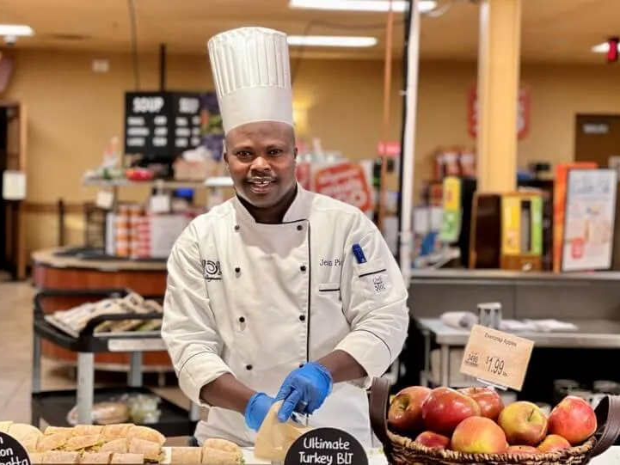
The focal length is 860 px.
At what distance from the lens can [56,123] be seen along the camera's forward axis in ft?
41.2

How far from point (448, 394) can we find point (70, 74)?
38.4 feet

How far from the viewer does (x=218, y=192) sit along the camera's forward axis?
643cm

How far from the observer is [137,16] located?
8740 mm

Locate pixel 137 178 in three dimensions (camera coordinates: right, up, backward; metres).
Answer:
(-1.35, 0.42, -6.73)

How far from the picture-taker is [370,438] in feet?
7.70

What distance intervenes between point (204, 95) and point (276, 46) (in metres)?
5.19

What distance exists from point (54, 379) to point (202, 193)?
19.9 ft

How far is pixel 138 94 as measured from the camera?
24.6 feet

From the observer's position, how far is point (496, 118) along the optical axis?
5.72 meters

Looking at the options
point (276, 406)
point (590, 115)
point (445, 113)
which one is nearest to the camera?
point (276, 406)

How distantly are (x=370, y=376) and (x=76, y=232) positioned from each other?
11.4m

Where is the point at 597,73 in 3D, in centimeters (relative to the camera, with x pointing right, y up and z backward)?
(199, 110, -599)

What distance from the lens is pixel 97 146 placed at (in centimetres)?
1269

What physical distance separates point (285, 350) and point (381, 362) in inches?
10.1

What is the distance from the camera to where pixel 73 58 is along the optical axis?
40.8 feet

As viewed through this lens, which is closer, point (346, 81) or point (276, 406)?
point (276, 406)

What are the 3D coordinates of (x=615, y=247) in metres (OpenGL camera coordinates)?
(1.69, -0.08, -4.77)

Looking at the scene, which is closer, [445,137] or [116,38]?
[116,38]

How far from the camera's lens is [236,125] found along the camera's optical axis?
220 cm

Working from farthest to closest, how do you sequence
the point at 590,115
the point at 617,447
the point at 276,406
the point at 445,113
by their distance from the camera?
the point at 445,113 → the point at 590,115 → the point at 617,447 → the point at 276,406

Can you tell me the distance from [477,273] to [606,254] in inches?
27.8

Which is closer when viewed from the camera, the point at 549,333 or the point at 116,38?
the point at 549,333
